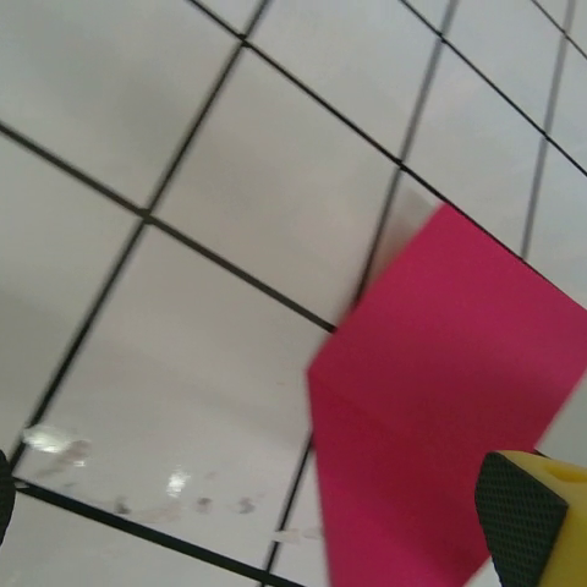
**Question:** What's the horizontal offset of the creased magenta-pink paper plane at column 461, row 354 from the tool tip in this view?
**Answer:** Right: 9.4 cm.

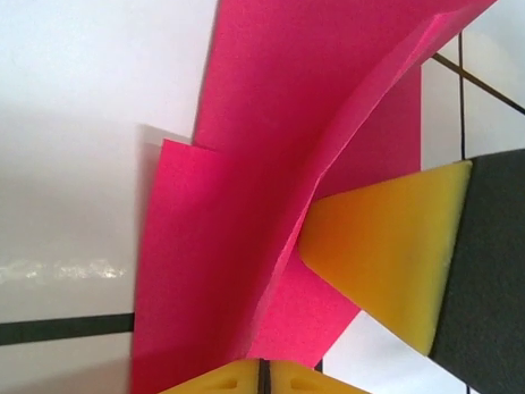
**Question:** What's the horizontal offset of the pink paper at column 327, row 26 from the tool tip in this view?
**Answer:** Right: 1.8 cm.

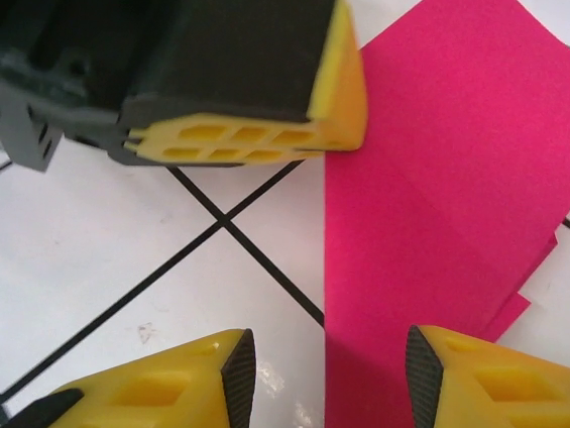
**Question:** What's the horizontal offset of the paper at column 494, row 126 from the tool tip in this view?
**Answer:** Right: 6.6 cm.

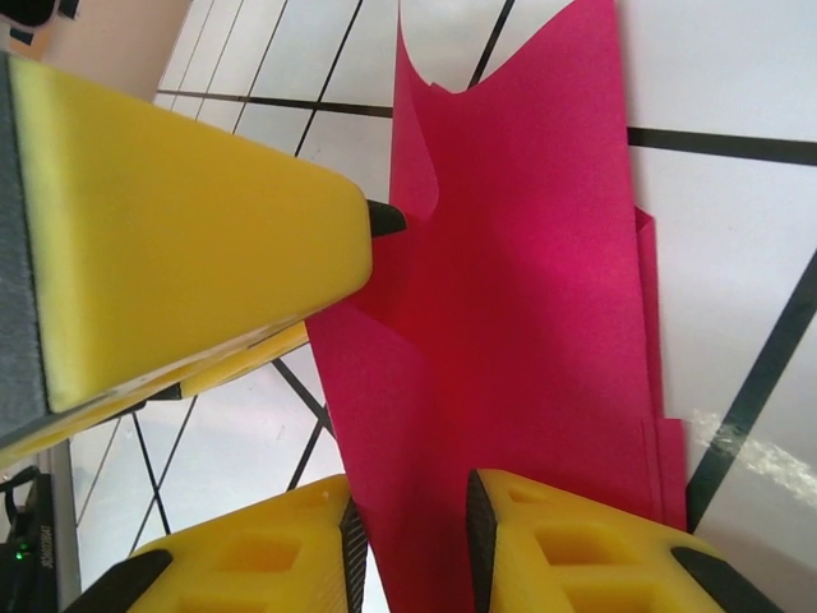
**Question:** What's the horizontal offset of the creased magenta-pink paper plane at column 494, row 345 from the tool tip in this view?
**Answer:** Right: 1.7 cm.

